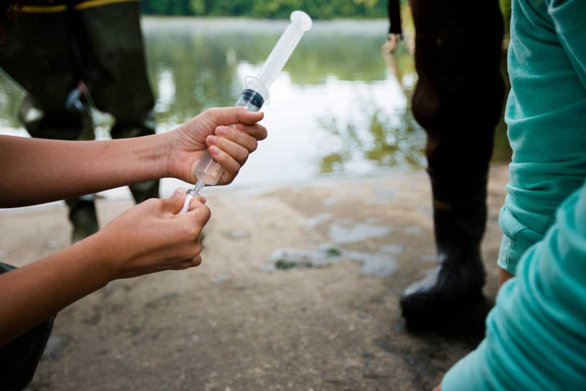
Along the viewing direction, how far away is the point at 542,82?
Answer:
98.0 cm
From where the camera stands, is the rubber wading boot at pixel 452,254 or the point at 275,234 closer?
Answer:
The rubber wading boot at pixel 452,254
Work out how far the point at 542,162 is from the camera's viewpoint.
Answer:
98.6 cm
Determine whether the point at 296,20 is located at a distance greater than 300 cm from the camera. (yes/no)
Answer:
No
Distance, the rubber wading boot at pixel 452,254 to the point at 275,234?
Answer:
62.8 cm
